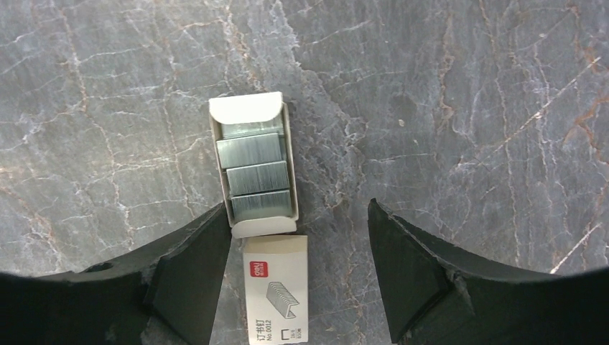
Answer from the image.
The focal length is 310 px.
> Hey, is the small white staple box near [286, 154] within 1.4 cm of your fingertips right now?
no
